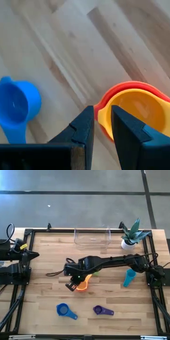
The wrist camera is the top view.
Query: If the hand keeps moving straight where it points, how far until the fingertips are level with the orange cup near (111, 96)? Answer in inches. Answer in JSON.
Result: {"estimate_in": 2.8}
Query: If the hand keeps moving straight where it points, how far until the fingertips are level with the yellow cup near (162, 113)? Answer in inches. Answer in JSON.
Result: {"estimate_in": 2.1}
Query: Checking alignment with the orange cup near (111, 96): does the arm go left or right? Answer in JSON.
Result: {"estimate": "right"}
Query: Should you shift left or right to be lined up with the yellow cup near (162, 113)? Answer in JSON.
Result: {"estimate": "right"}
